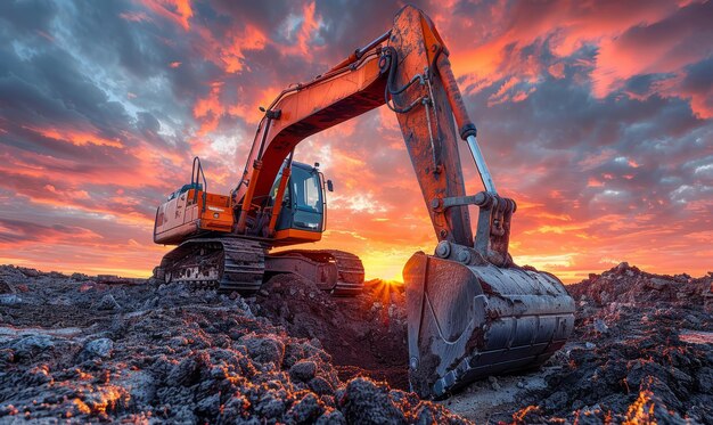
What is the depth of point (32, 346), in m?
2.686
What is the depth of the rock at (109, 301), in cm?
649.2
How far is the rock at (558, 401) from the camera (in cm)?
305.9
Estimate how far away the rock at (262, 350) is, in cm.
305.5
